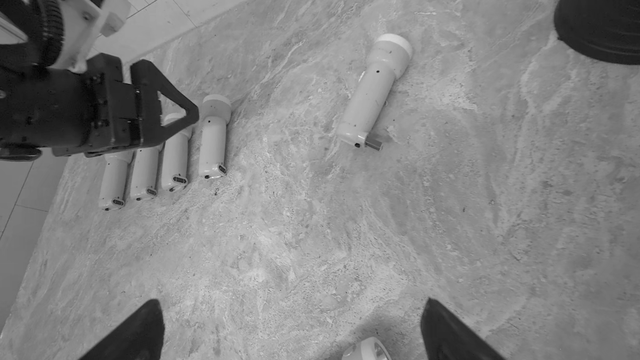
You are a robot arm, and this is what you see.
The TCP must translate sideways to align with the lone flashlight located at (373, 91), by 9.4cm to the right.
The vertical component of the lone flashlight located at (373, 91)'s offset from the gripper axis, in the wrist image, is 2.1cm up.
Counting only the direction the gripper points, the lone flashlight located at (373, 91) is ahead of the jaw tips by 23.8cm.
